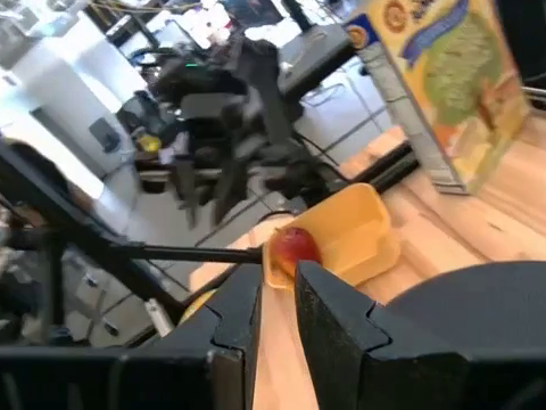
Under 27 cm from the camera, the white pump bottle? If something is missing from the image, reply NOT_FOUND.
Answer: NOT_FOUND
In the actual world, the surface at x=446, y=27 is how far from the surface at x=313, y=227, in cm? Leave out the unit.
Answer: 34.7
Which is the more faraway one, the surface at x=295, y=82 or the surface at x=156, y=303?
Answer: surface at x=295, y=82
